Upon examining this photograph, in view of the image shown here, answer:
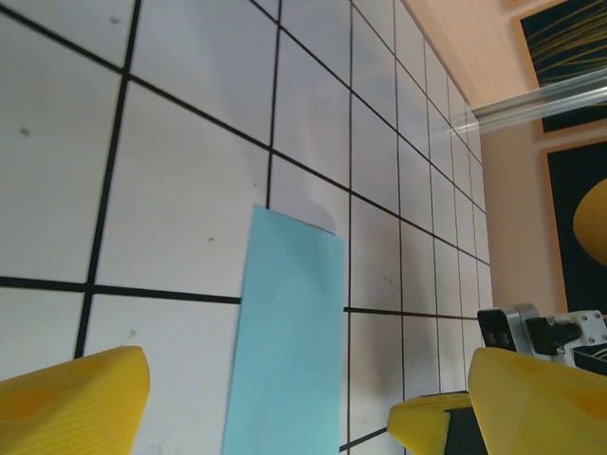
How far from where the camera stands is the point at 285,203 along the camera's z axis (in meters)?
0.255

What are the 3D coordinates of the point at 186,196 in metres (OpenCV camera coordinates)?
(-0.060, -0.017, 0.193)

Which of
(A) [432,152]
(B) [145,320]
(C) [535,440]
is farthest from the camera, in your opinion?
(A) [432,152]

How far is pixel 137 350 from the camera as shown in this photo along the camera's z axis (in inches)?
3.51

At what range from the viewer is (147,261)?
17.3 cm

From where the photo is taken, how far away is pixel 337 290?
0.292 meters

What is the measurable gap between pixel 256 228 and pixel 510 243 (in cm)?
66.9

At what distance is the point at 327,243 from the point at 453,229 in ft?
1.074

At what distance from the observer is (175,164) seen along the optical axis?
0.626 ft

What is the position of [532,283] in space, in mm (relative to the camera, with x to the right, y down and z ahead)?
(434, 102, 699)

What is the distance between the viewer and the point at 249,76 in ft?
0.793

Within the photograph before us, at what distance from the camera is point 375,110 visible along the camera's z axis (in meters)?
0.383

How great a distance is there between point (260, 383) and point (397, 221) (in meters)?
0.239

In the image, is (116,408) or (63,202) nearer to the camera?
(116,408)

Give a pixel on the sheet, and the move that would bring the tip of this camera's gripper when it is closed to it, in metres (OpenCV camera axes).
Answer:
[289, 341], offset (-0.009, 0.038, 0.149)

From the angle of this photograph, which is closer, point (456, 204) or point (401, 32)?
point (401, 32)

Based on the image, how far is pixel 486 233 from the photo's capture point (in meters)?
0.703

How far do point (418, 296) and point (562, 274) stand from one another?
43.3 cm
